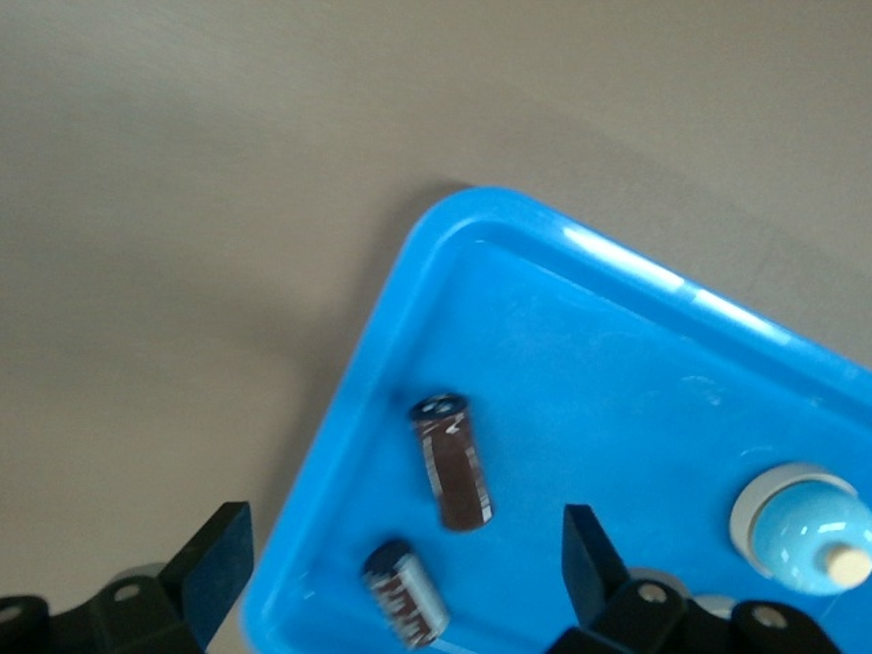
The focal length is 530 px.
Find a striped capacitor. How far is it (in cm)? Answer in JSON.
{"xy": [406, 590], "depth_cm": 26.1}
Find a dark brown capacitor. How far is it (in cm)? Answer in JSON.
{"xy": [454, 461], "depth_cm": 24.5}
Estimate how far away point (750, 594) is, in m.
0.299
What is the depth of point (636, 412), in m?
0.269
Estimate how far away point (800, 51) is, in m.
0.231
